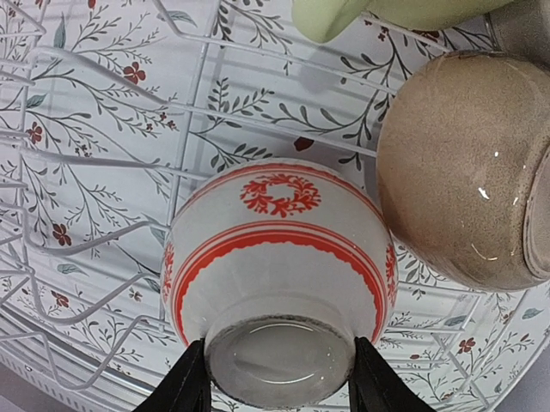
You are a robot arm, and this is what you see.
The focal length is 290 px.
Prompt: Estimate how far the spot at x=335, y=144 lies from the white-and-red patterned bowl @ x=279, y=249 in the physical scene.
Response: 8.0cm

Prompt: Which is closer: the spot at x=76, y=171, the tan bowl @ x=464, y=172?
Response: the tan bowl @ x=464, y=172

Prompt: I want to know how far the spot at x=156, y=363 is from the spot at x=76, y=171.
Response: 15.9cm

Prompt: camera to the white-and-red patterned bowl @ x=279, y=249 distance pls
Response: 8.9cm

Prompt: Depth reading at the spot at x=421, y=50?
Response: 13.1cm

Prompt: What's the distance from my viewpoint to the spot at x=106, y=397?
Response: 22.2cm

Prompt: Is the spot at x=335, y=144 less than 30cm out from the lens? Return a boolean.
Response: true

